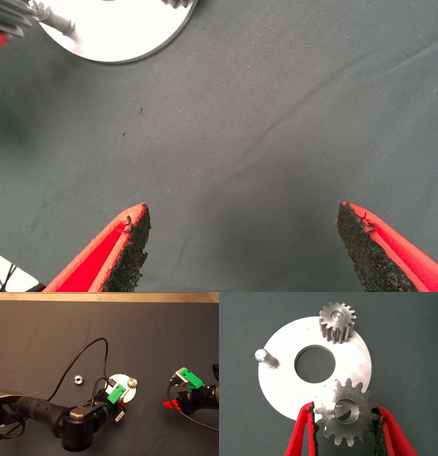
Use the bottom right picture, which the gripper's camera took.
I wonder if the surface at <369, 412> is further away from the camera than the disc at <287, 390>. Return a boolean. false
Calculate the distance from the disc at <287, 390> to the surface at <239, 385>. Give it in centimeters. ~6.1 centimeters
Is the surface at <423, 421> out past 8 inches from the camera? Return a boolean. false
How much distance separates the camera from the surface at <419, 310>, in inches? ~7.4 inches
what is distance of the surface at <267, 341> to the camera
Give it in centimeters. ~16.3 centimeters
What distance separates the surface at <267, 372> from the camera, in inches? ~6.0 inches
